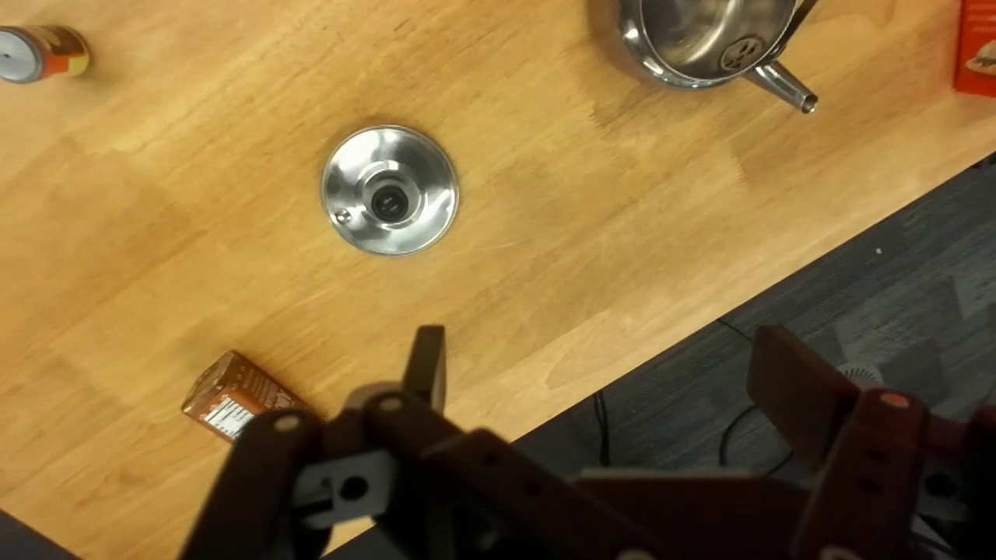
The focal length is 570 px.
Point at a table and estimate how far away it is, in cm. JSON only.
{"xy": [545, 264], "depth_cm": 45.6}
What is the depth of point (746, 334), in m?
1.44
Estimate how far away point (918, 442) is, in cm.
9.9
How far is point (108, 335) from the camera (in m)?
0.42
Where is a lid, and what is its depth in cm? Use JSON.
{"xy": [397, 173], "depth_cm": 39.1}
